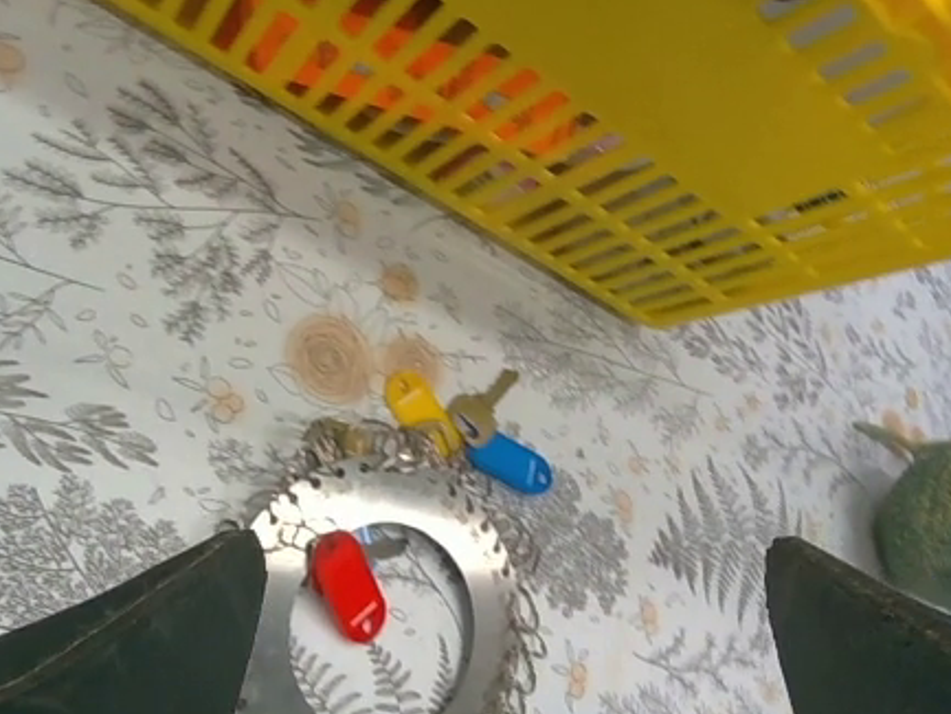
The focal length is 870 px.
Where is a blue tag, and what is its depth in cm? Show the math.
Pixel: (504, 460)
Edges: (480, 446), (549, 485)
Span in pixels = √((549 − 480)² + (485 − 446)²) = 79 px
True span ≈ 3.9 cm
Distance from the camera = focal length × true span / span in pixels = 870 × 3.9 / 79 = 42.9 cm
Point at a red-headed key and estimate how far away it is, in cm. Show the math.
Pixel: (343, 576)
Edges: (325, 534), (368, 640)
Span in pixels = √((368 − 325)² + (640 − 534)²) = 114 px
True span ≈ 4.4 cm
Distance from the camera = focal length × true span / span in pixels = 870 × 4.4 / 114 = 33.6 cm
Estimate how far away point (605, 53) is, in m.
0.301
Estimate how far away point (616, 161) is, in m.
0.355
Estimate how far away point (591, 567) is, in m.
0.434
